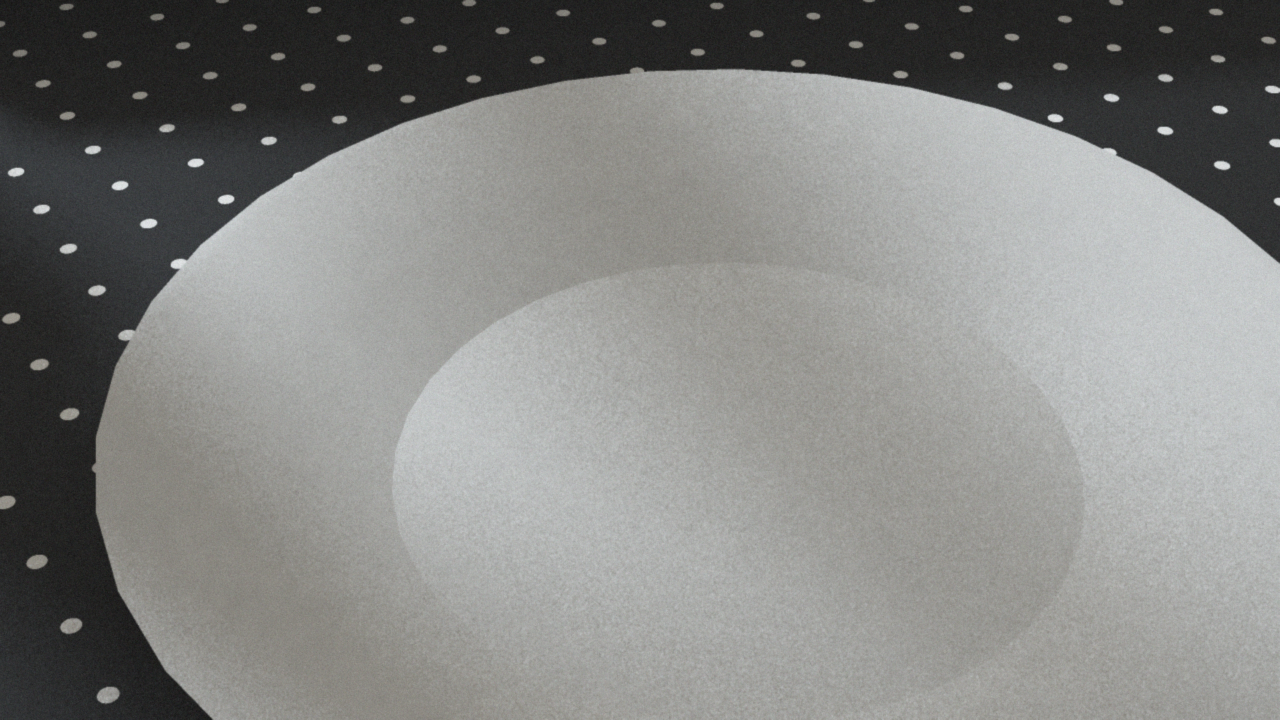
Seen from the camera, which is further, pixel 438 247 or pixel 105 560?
pixel 438 247

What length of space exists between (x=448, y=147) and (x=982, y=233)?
0.084m

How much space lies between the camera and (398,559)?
9.21 inches

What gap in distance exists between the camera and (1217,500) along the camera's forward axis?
0.765 ft

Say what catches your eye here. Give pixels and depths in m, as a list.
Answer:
- plate [708,422]: 0.256 m

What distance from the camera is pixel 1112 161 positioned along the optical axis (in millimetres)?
284

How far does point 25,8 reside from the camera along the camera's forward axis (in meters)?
0.361

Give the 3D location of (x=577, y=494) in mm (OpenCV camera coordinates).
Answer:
(-8, 18, 245)

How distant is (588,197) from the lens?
29.0 centimetres

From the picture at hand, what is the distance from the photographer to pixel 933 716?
0.211 m

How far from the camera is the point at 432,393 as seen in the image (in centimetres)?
26.1

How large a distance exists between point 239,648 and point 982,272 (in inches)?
5.02

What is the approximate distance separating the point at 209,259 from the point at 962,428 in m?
0.108

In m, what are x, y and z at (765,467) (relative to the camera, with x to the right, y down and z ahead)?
(0.017, 0.014, 0.249)

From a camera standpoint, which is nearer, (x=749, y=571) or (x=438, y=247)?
(x=749, y=571)

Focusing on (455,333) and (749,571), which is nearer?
(749,571)

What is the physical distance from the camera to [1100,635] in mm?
219

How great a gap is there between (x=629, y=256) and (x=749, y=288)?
0.019m
